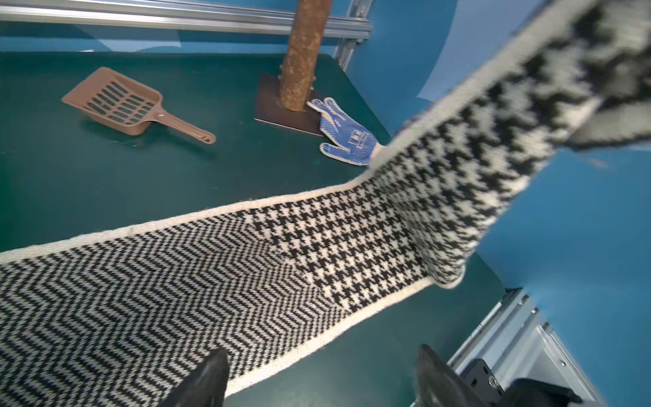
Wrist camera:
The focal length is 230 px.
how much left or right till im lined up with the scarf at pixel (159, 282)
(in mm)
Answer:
left by 199
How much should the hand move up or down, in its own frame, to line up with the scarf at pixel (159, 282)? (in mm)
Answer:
down by 108
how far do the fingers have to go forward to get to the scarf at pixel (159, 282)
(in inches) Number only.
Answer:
5.9
